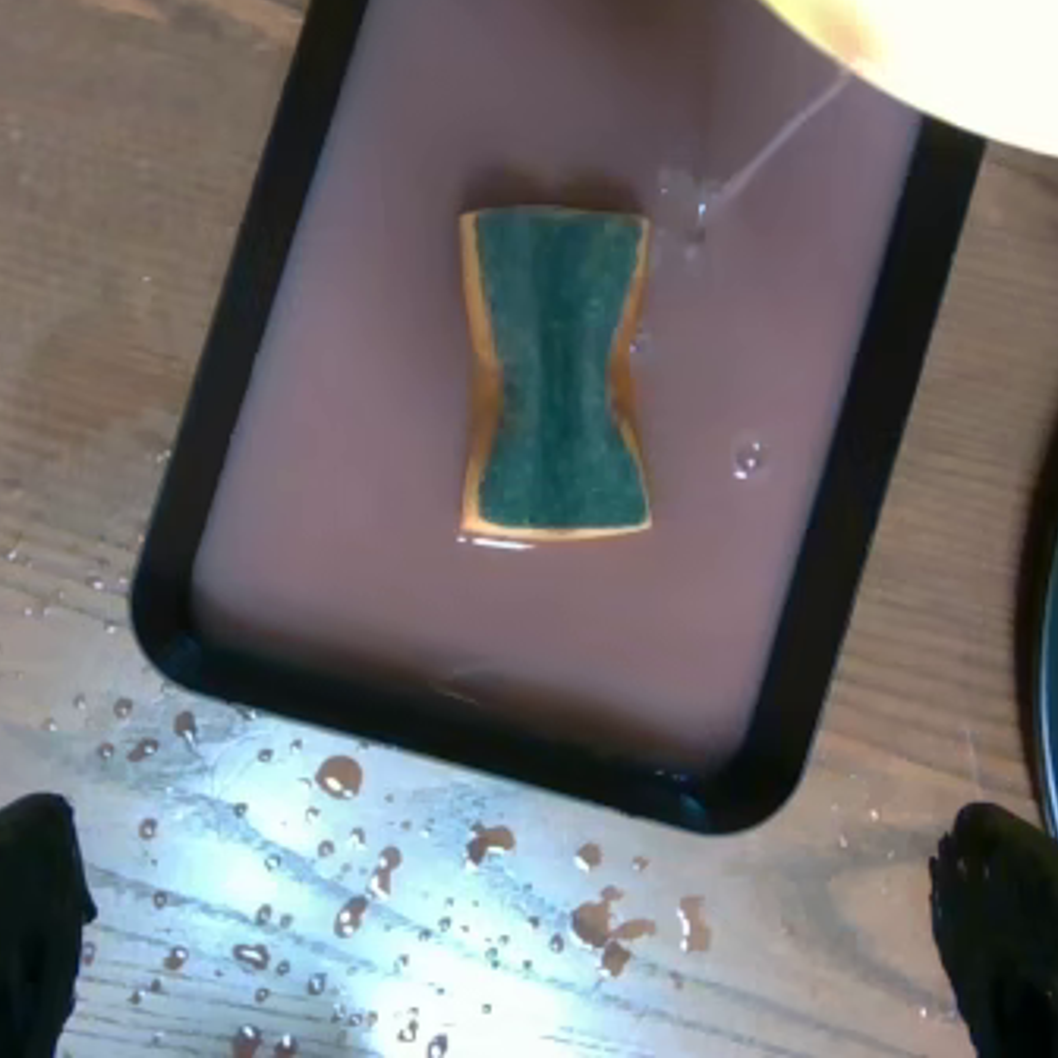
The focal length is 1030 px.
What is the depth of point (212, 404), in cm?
30.1
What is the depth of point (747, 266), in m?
0.314
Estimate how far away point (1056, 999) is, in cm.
7.6
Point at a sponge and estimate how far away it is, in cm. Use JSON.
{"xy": [552, 376], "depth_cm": 28.4}
